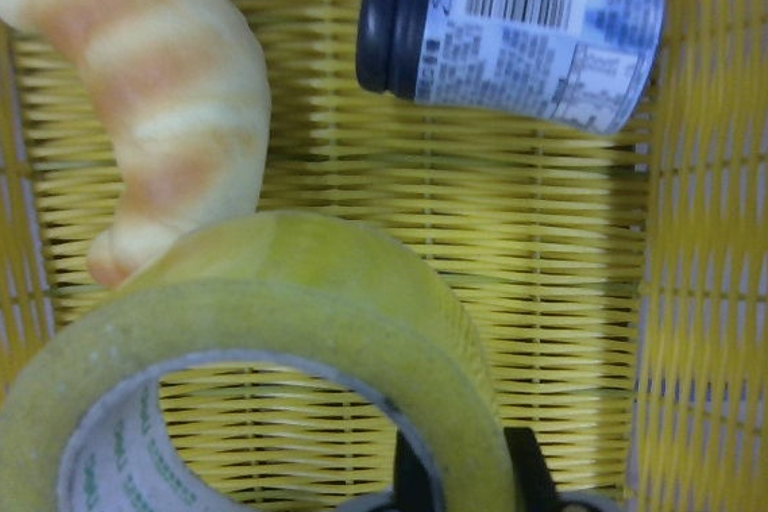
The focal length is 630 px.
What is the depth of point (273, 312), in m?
0.110
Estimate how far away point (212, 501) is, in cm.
18.1
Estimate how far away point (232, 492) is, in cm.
24.3
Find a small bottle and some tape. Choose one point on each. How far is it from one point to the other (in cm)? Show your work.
Small bottle: at (510, 26), depth ≈ 15.9 cm
Tape: at (254, 322), depth ≈ 11.1 cm
Gap across the image ≈ 8.7 cm
Depth gap = 15.9 - 11.1 = 4.8 cm
Distance = √(gap across the image² + depth gap²) = √(8.7² + 4.8²) = 9.9 cm
